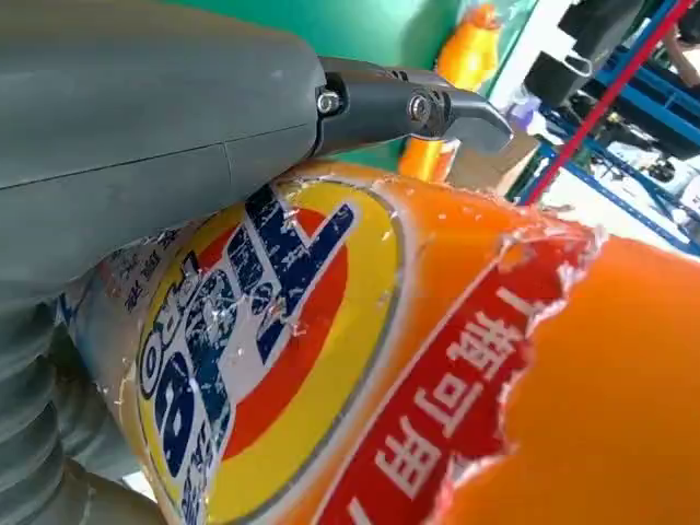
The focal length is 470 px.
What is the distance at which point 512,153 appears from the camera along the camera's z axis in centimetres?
101.7

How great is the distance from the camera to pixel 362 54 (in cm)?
47.6

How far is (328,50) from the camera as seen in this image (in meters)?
0.434

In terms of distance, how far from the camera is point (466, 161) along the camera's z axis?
1002 millimetres
